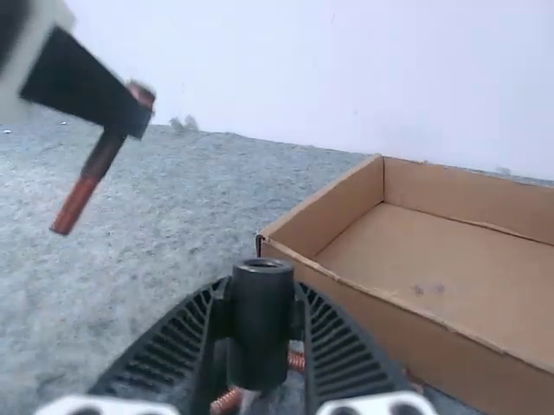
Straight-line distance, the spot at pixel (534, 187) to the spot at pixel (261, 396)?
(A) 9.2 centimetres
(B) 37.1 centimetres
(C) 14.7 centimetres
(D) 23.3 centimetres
(D)
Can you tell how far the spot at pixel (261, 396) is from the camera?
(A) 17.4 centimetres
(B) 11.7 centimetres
(A)
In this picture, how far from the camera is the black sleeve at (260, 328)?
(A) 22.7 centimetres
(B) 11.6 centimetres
(B)
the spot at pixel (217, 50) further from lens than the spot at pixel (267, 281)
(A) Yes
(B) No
(A)
